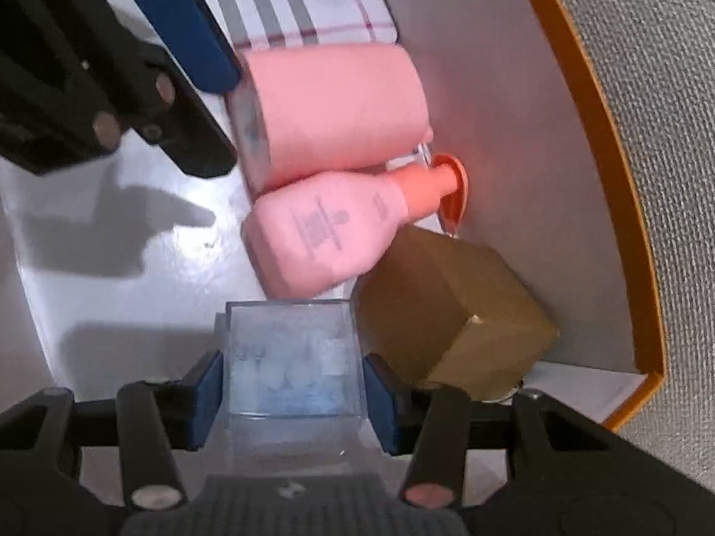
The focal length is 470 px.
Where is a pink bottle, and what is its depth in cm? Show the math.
Pixel: (328, 232)
Endpoints: (340, 172), (377, 263)
Apparent size = √((377 − 340)² + (263 − 172)²) = 98 px
Real size ≈ 3.7 cm
Depth = focal length × real size ÷ apparent size = 470 × 3.7 ÷ 98 = 17.7 cm
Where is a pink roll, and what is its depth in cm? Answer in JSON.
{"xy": [334, 114], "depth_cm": 16.4}
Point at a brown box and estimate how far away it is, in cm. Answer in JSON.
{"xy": [452, 325], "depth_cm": 14.9}
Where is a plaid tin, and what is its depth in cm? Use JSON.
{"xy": [303, 5], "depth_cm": 19.7}
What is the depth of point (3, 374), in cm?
13.3
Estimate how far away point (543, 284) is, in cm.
16.8
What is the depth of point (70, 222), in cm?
18.6
